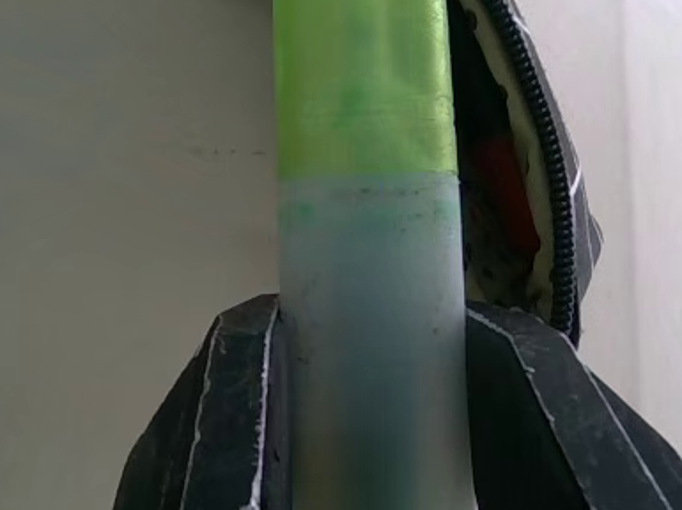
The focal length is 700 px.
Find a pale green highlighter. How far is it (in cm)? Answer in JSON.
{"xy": [371, 264], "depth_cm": 8.6}
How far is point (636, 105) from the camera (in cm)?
25.7
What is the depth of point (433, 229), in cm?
8.8
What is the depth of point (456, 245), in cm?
8.9
